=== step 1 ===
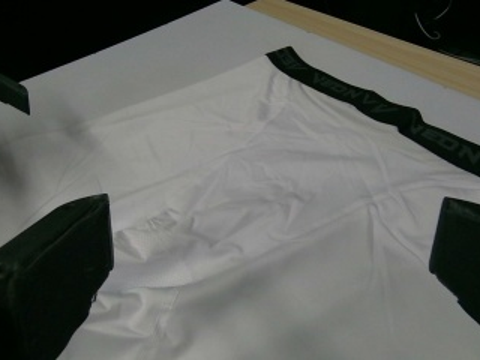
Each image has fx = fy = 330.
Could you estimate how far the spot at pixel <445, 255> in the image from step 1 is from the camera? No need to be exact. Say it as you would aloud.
eighty-three millimetres

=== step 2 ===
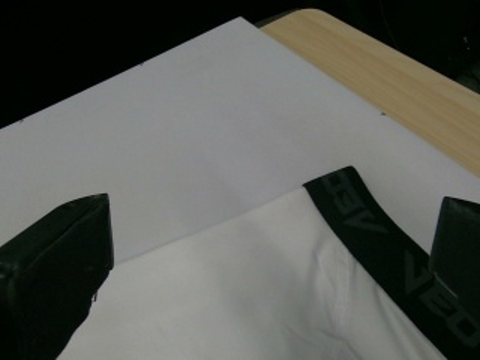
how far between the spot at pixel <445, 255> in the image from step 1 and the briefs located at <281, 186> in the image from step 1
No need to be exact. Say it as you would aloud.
one hundred ninety-two millimetres

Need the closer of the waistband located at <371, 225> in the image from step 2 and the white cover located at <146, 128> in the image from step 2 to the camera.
the waistband

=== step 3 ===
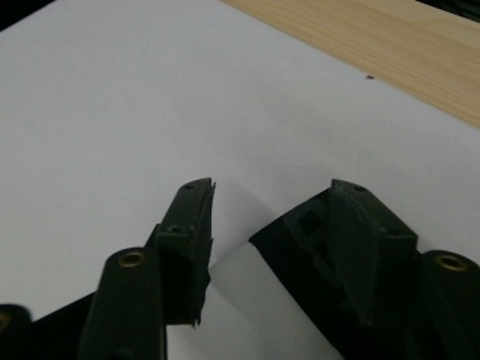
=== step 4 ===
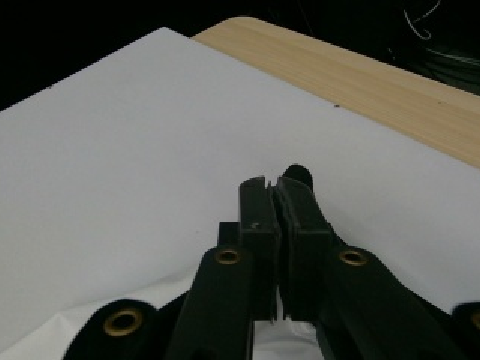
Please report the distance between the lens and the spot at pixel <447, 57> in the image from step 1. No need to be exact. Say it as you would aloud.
four hundred nineteen millimetres

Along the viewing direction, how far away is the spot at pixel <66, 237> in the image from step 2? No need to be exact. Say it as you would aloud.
sixty-seven millimetres

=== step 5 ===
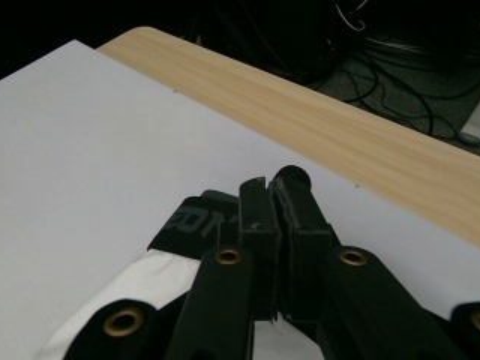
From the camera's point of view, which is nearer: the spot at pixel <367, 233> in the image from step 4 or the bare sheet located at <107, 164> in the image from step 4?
the spot at pixel <367, 233> in the image from step 4

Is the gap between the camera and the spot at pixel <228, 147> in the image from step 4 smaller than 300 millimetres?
yes

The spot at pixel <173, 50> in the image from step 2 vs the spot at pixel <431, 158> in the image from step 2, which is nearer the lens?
the spot at pixel <431, 158> in the image from step 2

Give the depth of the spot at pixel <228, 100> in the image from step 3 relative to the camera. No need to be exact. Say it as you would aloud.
one hundred fifty-five millimetres

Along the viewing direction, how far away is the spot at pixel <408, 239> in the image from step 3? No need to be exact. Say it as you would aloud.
sixty-six millimetres

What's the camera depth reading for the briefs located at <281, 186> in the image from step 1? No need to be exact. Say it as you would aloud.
two hundred seventy-four millimetres

